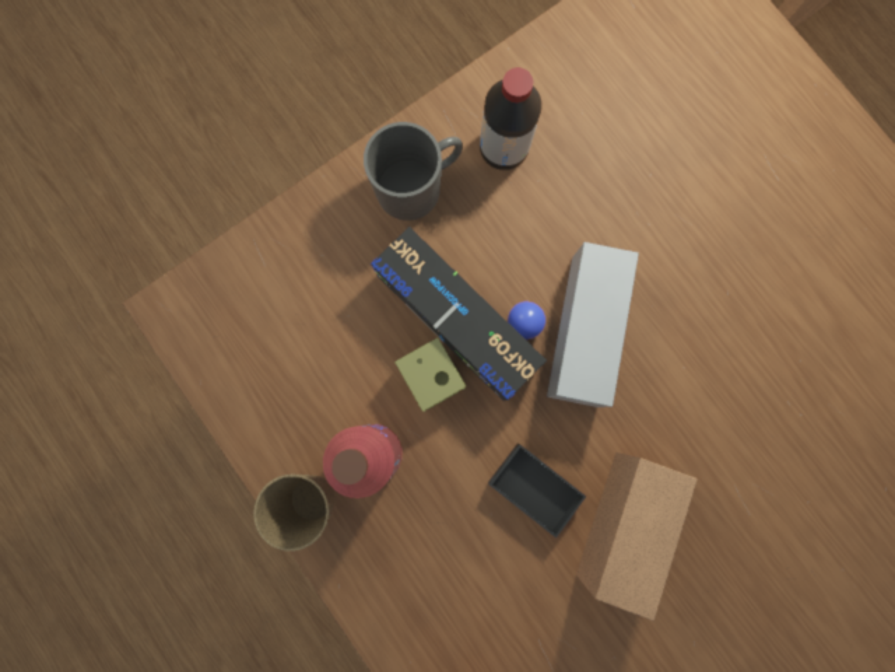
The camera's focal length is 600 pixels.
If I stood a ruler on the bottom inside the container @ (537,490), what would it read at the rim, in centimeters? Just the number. 2.2
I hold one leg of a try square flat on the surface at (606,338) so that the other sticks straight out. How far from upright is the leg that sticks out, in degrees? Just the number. 0
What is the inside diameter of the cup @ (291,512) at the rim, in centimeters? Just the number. 6.9
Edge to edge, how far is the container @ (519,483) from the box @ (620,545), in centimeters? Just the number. 2.2
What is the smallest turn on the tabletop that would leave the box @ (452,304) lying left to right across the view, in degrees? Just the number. 45
